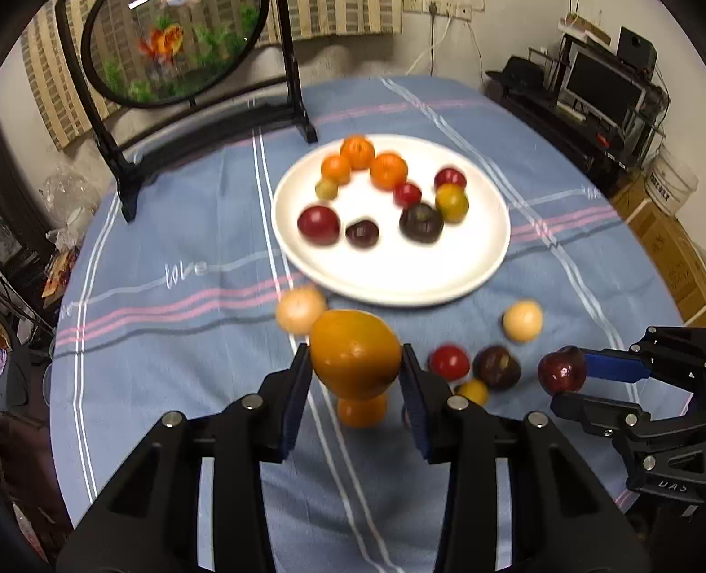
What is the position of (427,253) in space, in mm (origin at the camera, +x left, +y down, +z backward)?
(-74, -33, -268)

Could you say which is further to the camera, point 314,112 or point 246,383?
point 314,112

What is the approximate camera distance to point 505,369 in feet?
0.618

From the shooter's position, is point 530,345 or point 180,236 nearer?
point 530,345

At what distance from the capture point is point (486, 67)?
905 millimetres

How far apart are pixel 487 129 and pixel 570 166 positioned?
0.577 ft

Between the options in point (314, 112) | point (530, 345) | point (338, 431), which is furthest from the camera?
point (314, 112)

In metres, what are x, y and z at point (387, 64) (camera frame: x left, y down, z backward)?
(-0.144, -0.917, -0.863)

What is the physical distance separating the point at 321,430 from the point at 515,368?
0.531 feet

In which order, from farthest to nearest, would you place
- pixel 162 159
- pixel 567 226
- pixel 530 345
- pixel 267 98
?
pixel 267 98 > pixel 162 159 > pixel 567 226 > pixel 530 345

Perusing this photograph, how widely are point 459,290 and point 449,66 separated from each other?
4.095ft

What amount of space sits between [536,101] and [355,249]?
3.596 ft

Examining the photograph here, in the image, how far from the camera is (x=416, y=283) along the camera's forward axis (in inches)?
9.86

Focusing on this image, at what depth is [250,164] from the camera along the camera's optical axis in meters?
0.373

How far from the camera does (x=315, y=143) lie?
15.69 inches

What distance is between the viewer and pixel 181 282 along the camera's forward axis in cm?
26.2

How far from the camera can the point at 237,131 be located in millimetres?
389

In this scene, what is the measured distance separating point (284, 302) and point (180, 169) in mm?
369

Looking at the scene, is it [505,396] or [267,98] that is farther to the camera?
[267,98]

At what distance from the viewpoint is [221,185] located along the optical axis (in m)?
0.344

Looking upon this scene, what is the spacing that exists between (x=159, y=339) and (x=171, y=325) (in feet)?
0.066

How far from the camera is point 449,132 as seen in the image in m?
0.382

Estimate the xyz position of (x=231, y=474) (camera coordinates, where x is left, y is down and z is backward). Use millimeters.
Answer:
(29, 45, -49)
